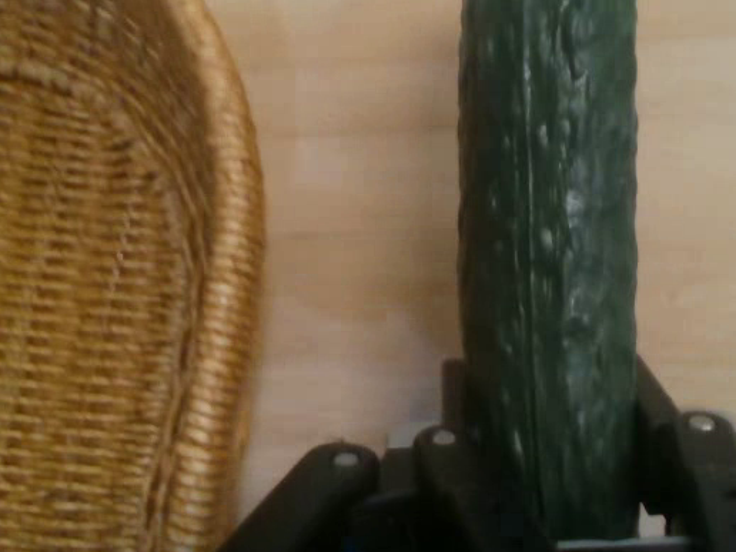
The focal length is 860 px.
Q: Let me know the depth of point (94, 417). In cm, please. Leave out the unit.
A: 24.9
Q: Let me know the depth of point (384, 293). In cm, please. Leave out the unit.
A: 24.4
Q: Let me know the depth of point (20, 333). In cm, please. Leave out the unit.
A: 25.9
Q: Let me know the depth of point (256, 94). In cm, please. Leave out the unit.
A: 26.7
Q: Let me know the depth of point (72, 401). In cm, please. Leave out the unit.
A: 25.1
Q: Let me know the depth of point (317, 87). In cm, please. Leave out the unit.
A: 26.2
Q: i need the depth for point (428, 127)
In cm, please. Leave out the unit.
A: 25.2
